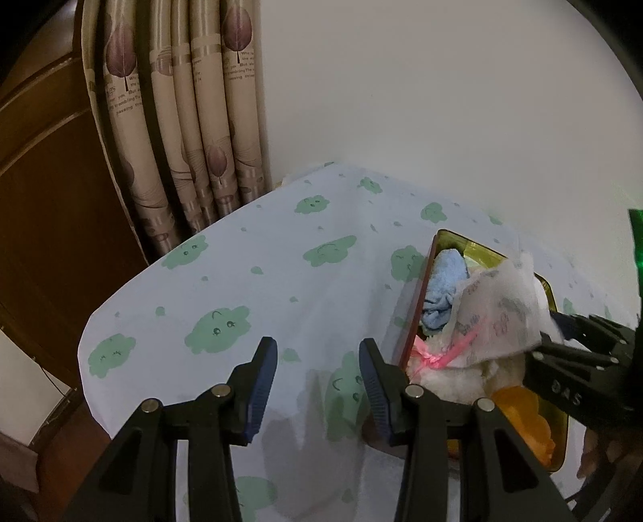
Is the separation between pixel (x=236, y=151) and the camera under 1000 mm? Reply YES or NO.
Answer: YES
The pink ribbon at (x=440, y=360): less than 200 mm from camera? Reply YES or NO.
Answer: YES
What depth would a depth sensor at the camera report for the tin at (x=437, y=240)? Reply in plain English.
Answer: The distance from the camera to the tin at (x=437, y=240) is 250 mm.
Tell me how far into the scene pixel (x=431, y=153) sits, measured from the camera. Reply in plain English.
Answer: The camera depth at pixel (x=431, y=153) is 401 mm.
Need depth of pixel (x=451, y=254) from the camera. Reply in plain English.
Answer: The z-distance from the camera to pixel (x=451, y=254) is 253 mm.
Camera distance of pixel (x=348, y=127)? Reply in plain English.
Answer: The distance between the camera and pixel (x=348, y=127) comes out to 469 mm.
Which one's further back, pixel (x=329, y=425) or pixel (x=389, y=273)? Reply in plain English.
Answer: Given pixel (x=329, y=425) and pixel (x=389, y=273), the farther one from the lens is pixel (x=389, y=273).
